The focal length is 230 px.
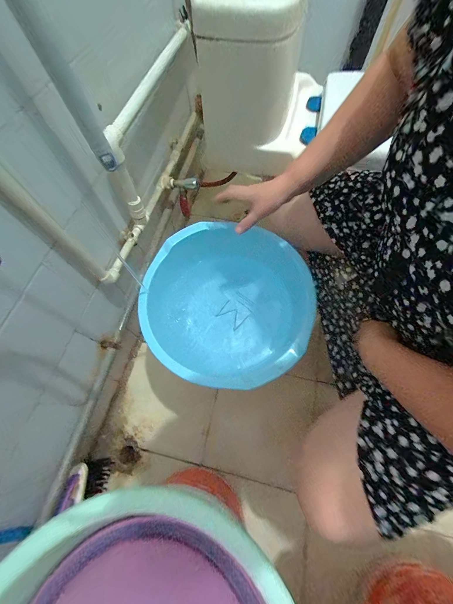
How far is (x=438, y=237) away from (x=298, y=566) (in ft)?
2.421

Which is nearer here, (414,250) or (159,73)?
(414,250)

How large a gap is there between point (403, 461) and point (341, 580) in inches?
19.99

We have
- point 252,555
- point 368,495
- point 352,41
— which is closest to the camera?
point 252,555

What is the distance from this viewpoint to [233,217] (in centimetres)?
108.9

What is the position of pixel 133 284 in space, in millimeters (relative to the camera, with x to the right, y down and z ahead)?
(-271, -50, 673)

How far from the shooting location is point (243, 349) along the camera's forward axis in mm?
515

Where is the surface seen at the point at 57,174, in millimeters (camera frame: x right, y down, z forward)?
(-303, -229, 414)

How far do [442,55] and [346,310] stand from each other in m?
0.409

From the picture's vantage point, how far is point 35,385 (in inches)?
17.33

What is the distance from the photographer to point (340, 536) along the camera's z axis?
0.903 ft

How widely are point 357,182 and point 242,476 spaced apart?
0.756 metres

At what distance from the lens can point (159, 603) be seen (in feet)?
0.737

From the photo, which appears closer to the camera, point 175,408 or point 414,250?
point 414,250

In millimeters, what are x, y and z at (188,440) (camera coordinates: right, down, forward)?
(-110, 401, 669)

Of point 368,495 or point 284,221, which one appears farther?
point 284,221

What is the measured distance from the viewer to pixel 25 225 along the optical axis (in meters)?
0.362

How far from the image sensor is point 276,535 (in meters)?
0.559

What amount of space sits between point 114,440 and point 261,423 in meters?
0.437

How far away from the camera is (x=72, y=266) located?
471 millimetres

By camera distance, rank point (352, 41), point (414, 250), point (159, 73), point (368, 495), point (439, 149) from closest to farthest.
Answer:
point (439, 149) → point (414, 250) → point (368, 495) → point (159, 73) → point (352, 41)

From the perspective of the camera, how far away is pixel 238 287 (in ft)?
2.017

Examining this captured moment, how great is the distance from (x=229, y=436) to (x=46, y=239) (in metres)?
0.662
